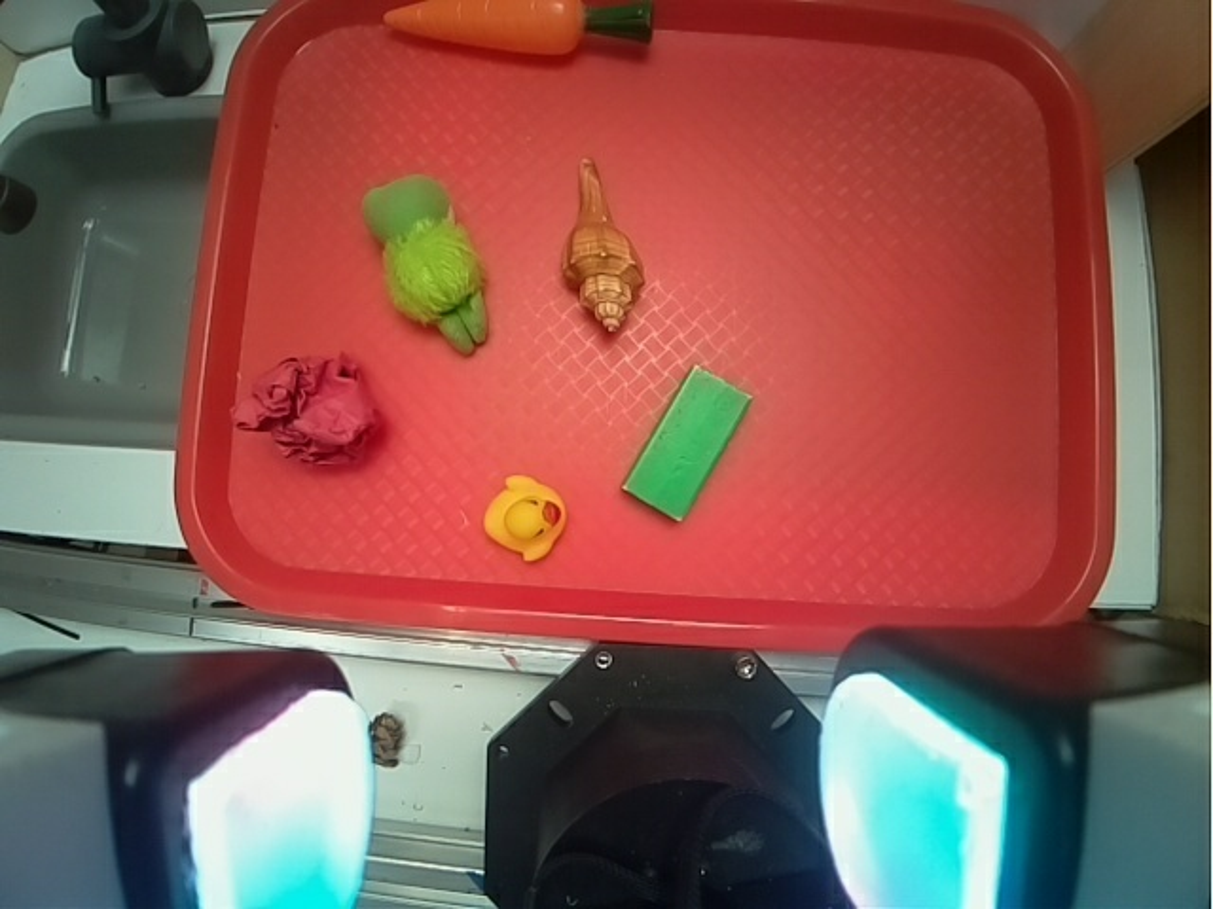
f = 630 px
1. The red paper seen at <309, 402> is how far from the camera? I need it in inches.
9.9 in.
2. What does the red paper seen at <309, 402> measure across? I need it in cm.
4.7 cm.
